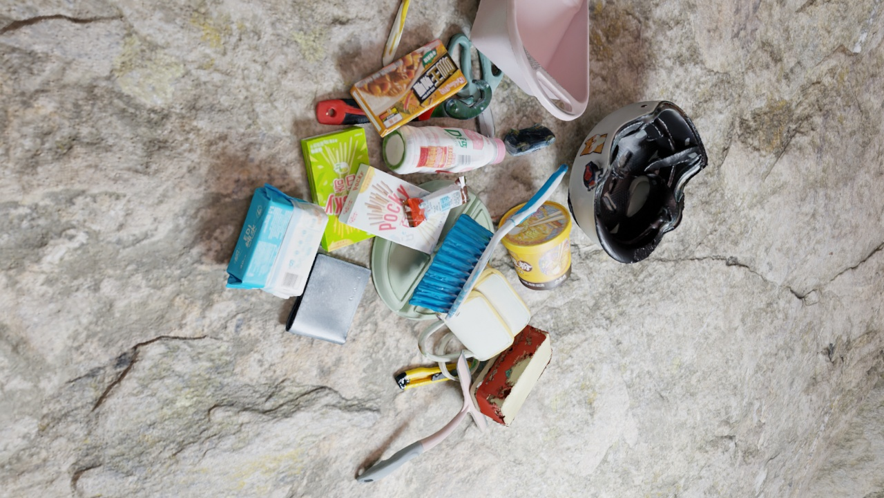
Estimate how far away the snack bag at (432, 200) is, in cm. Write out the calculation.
Edge pixels: (406, 214), (466, 189)
True size across the line of sight ≈ 9.2 cm
Apparent size = √((466 - 406)² + (214 - 189)²) = 65 px
Focal length ≈ 630 px
Distance from the camera = focal length × true size / apparent size = 630 × 9.2 / 65 = 89.2 cm
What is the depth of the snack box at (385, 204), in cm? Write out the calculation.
Edge pixels: (349, 191), (442, 228)
True size across the line of sight ≈ 14.1 cm
Apparent size = √((442 - 349)² + (228 - 191)²) = 100 px
Distance from the camera = focal length × true size / apparent size = 630 × 14.1 / 100 = 88.8 cm
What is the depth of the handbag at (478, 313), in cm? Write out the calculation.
Edge pixels: (426, 357), (506, 278)
True size across the line of sight ≈ 18.0 cm
Apparent size = √((506 - 426)² + (357 - 278)²) = 112 px
Distance from the camera = focal length × true size / apparent size = 630 × 18.0 / 112 = 101.2 cm
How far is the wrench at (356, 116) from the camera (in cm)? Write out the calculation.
Edge pixels: (317, 120), (491, 96)
True size across the line of sight ≈ 24.6 cm
Apparent size = √((491 - 317)² + (120 - 96)²) = 176 px
Distance from the camera = focal length × true size / apparent size = 630 × 24.6 / 176 = 88.1 cm
